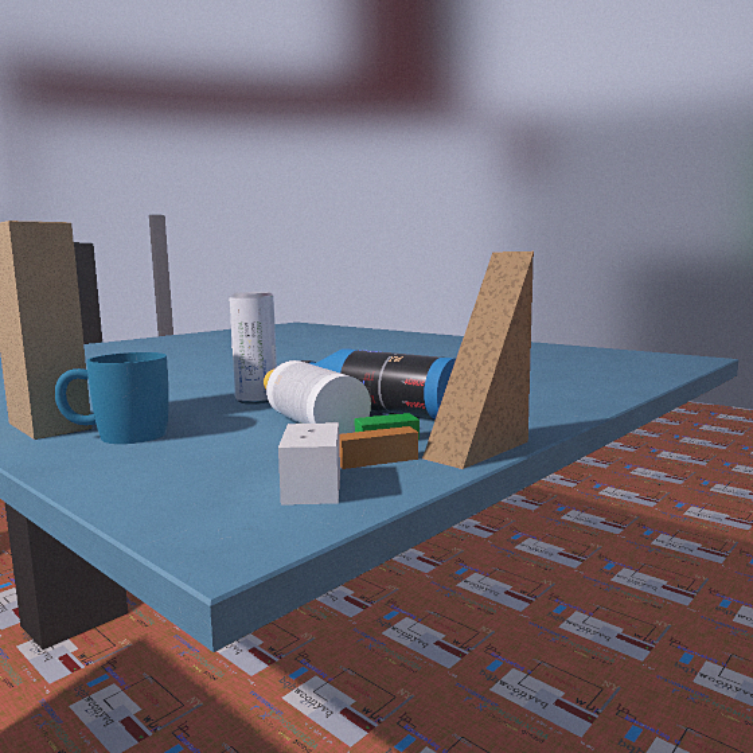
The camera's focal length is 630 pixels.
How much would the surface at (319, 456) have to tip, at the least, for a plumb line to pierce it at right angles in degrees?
90 degrees
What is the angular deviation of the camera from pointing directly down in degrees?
80 degrees
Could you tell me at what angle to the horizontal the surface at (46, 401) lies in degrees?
90 degrees
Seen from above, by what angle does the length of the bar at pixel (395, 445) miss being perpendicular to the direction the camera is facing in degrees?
20 degrees
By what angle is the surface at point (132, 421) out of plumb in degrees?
7 degrees
